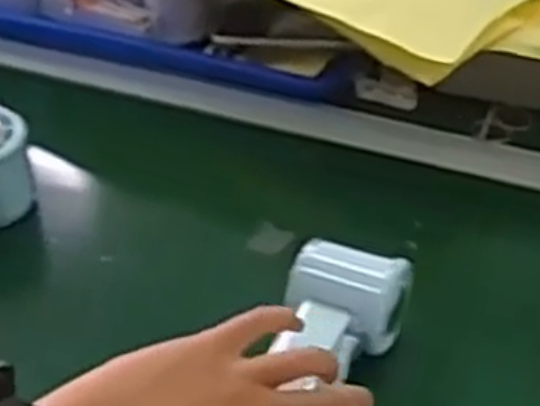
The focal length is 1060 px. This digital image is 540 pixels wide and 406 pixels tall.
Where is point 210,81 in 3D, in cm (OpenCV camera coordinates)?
(-4.6, -9.5, 84.0)

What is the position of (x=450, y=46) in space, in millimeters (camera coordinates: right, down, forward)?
(123, -107, 717)

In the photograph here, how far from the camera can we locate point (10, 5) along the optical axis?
873 mm

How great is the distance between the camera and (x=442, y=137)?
787 mm

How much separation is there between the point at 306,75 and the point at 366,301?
0.944 ft

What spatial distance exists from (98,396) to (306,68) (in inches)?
16.72

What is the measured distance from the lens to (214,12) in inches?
33.78

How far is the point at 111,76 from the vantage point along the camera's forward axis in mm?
850

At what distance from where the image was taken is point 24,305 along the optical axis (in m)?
0.72

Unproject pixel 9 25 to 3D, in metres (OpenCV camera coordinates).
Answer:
(-0.207, -0.141, 0.875)

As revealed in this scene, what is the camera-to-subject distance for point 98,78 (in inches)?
33.66

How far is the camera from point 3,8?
87.4cm

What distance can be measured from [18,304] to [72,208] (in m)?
0.07

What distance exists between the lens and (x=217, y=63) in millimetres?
833

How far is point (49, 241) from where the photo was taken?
730 millimetres
